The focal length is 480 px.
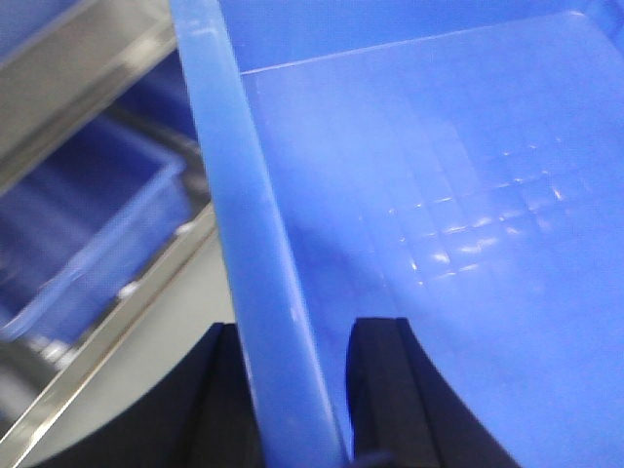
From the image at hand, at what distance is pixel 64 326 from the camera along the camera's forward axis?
2.580 feet

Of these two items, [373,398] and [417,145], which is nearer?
[373,398]

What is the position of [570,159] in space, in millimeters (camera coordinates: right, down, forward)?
(176, -35, 317)

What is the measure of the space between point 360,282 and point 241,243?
152mm

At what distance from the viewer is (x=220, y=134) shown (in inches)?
4.42

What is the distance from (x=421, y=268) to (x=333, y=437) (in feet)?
0.649

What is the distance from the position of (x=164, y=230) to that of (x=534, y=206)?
2.331 ft

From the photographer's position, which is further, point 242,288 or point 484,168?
point 484,168

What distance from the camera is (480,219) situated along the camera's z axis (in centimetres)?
28.4

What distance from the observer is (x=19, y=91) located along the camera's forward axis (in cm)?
43.5

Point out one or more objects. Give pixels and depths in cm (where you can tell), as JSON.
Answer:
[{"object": "steel rail", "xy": [107, 331]}, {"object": "blue bin", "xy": [467, 224], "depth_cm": 28.8}]

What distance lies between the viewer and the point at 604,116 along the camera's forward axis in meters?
0.341

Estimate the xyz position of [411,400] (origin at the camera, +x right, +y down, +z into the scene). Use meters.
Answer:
(0.018, 0.031, 0.081)

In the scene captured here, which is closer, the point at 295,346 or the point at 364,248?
the point at 295,346

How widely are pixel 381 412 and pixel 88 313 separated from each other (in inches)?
33.24

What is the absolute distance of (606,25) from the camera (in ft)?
1.249

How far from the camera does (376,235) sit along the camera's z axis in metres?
0.279

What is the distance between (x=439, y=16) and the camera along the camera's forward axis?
1.161ft
